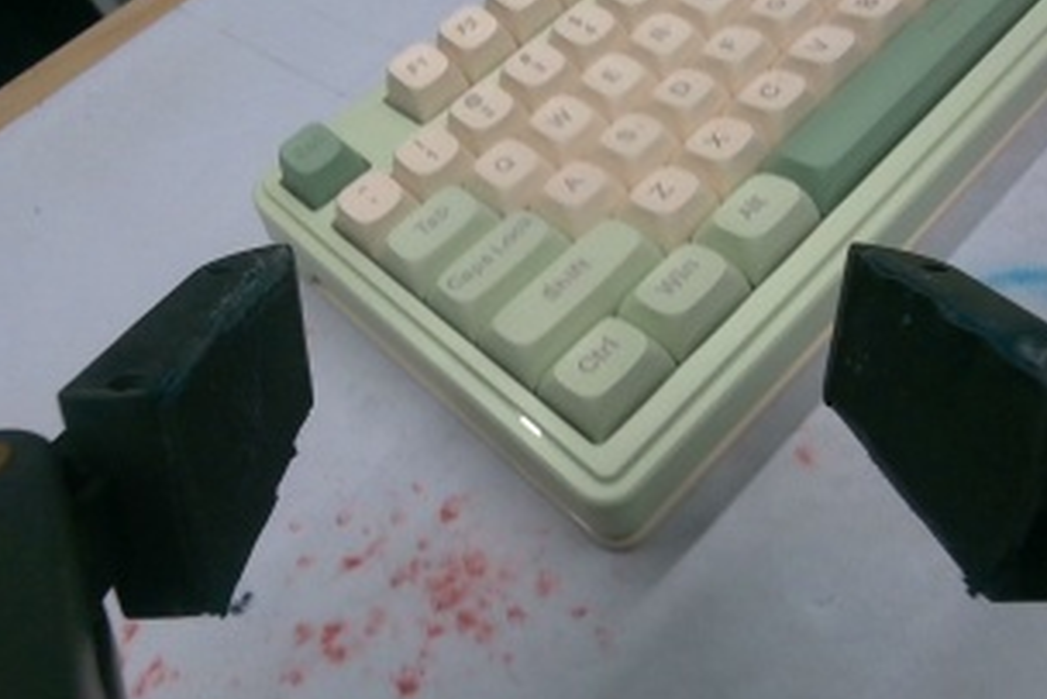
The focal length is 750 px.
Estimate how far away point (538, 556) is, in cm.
15.4
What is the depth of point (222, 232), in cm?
24.7
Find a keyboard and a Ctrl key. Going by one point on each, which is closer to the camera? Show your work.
Keyboard: at (711, 101), depth: about 17.8 cm
Ctrl key: at (614, 366), depth: about 14.2 cm
Compare the depths: 14.2 < 17.8
Closer: Ctrl key
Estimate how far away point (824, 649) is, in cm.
13.1
